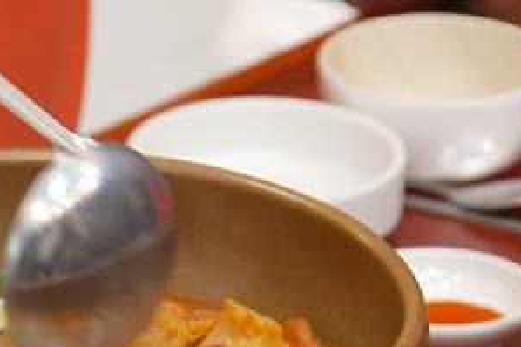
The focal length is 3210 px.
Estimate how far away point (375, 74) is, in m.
1.641
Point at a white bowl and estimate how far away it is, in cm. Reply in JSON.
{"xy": [288, 149], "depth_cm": 156.0}
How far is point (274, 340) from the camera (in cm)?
114.6
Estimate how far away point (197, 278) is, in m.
1.202
